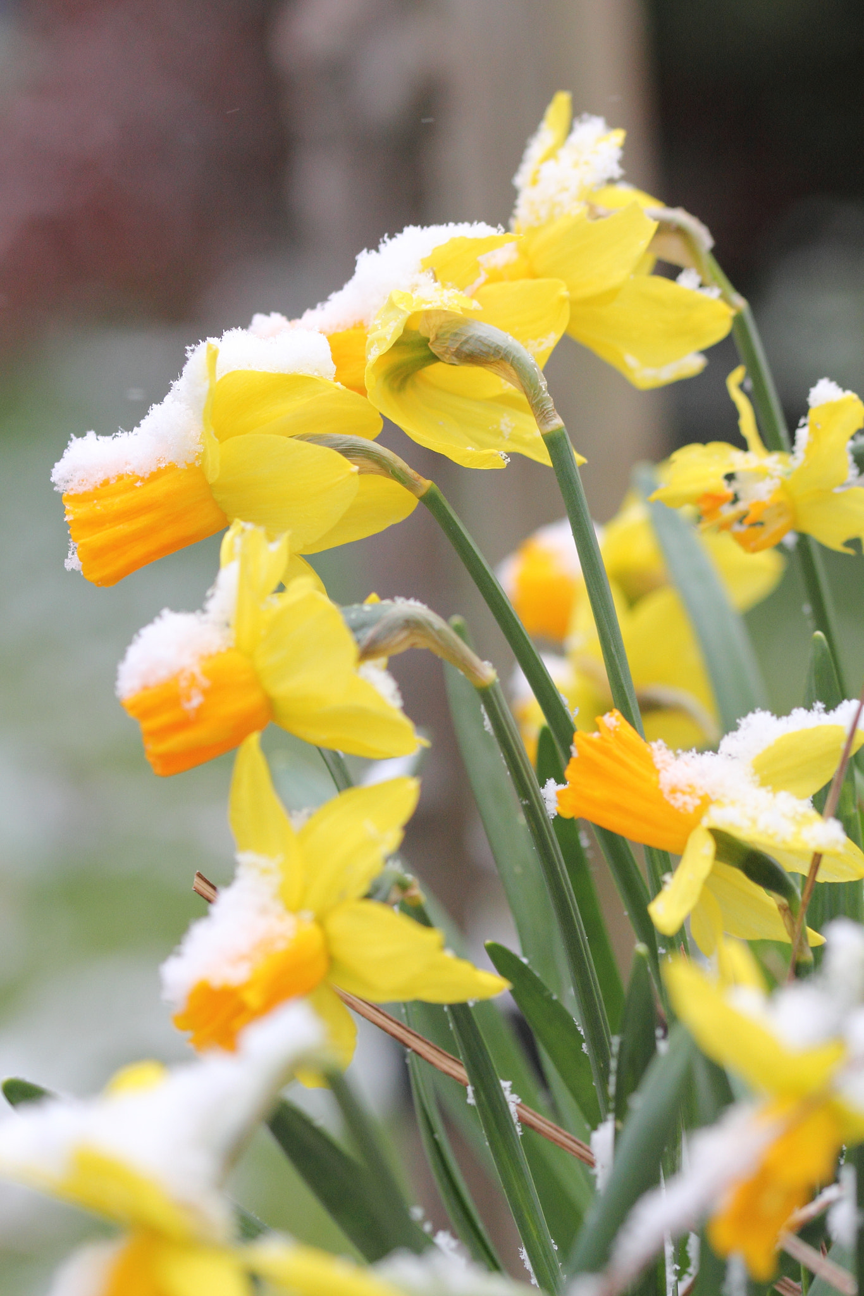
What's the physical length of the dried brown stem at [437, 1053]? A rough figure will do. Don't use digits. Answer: seven centimetres
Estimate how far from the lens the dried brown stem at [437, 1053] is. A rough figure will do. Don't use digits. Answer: twenty-four centimetres
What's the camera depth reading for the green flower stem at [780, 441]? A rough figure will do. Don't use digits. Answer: twenty-nine centimetres
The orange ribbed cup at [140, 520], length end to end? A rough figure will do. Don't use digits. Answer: two centimetres
